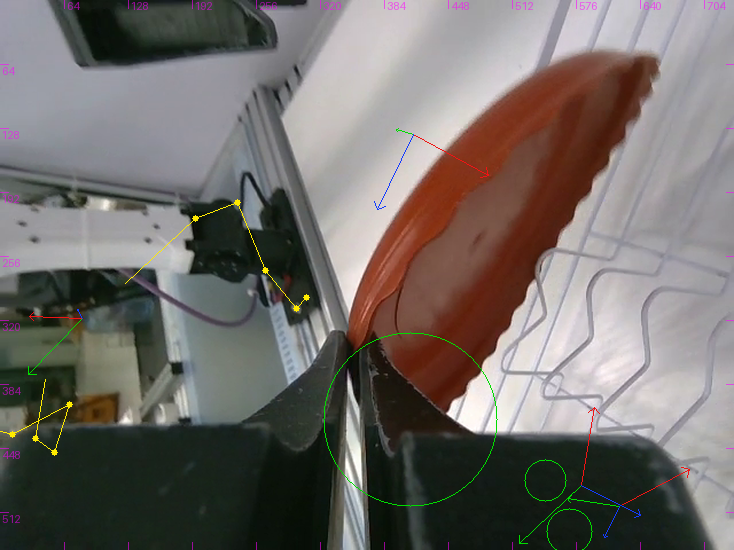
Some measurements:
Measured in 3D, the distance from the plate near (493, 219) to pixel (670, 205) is 17.1 cm.
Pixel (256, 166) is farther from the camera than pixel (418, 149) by 26.7 cm.
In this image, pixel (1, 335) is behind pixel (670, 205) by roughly 384.5 cm.
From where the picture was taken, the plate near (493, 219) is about 18.8 cm away.
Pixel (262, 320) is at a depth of 69.5 cm.
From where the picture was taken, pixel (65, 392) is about 423.8 cm away.
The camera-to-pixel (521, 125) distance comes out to 11.6 cm.
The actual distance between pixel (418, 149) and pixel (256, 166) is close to 35.5 cm.
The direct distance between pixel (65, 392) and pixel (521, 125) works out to 517.0 cm.
